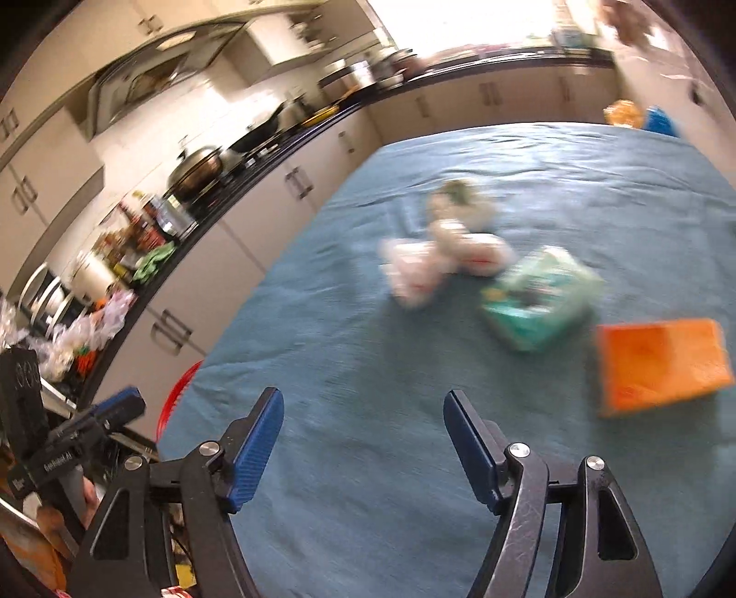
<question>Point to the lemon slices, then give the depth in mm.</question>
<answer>no lemon slices in view</answer>
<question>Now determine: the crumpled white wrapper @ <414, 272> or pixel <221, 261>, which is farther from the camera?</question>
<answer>pixel <221, 261></answer>
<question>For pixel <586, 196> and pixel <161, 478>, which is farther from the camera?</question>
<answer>pixel <586, 196></answer>
